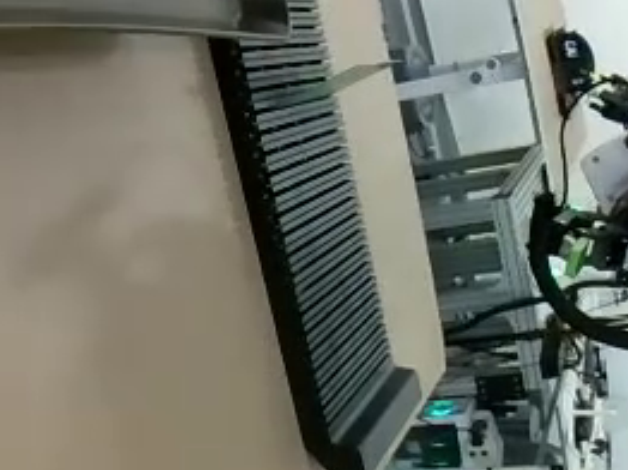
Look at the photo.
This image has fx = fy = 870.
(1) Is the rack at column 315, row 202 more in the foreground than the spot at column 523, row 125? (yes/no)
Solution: Yes.
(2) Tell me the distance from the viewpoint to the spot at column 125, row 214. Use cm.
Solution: 51.2
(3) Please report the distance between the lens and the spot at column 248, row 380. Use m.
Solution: 0.622
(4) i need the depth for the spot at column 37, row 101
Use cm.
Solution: 45.3
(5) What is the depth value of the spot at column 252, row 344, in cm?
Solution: 63.5
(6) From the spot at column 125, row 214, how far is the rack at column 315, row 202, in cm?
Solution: 24.1
